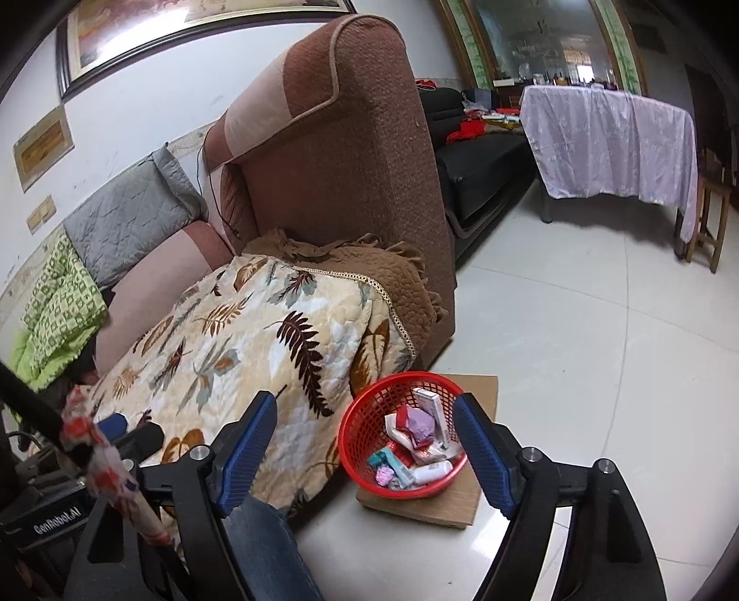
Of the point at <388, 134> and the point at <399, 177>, the point at <388, 134> is higher.
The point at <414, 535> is 0.0 centimetres above the floor.
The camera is 68.2 centimetres above the floor.
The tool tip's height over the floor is 57.6 centimetres.
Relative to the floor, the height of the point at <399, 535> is 0.0 centimetres.
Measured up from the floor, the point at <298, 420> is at 33.0 centimetres.
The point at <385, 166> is 59.1 centimetres above the floor.
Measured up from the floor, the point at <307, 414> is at 32.6 centimetres.
